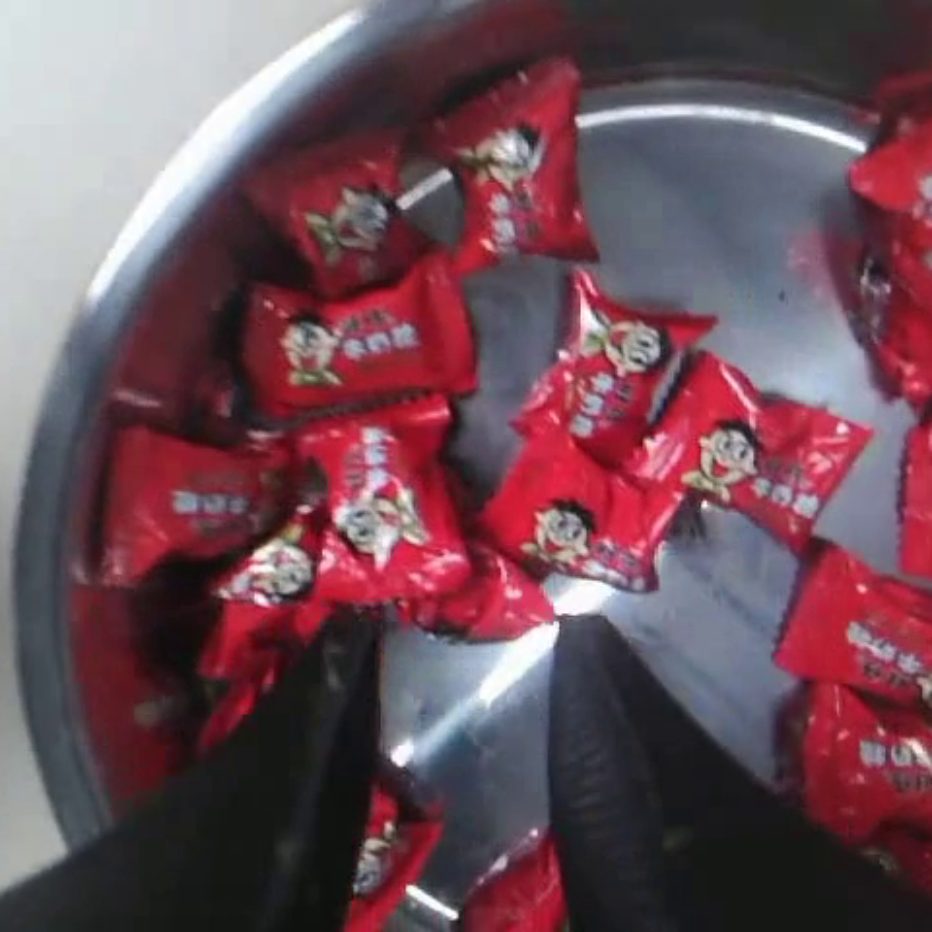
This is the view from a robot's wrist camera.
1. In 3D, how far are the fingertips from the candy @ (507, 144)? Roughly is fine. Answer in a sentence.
The separation between the fingertips and the candy @ (507, 144) measures 4 in.
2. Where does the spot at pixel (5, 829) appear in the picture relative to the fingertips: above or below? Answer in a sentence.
In the picture, the spot at pixel (5, 829) is below the fingertips.
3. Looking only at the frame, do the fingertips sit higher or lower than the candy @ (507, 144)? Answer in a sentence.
In the frame, the fingertips appear lower than the candy @ (507, 144).
